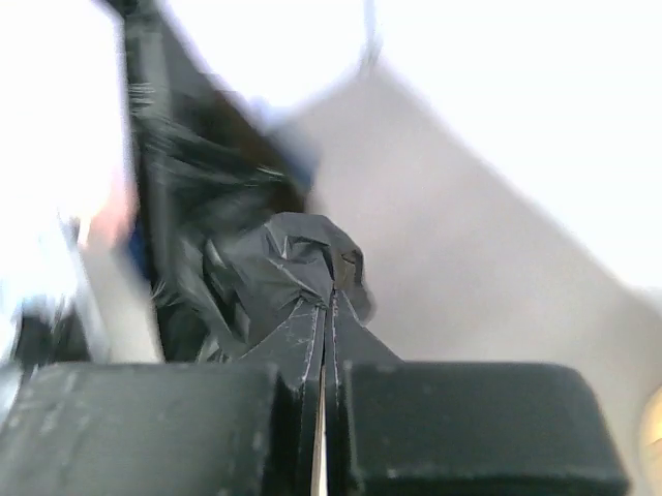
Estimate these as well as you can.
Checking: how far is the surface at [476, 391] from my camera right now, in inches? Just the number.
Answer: 1.3
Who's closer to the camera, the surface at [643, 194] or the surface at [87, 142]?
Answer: surface at [643, 194]
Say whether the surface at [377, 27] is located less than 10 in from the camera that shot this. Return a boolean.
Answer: False
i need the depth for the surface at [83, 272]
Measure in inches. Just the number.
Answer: 28.8
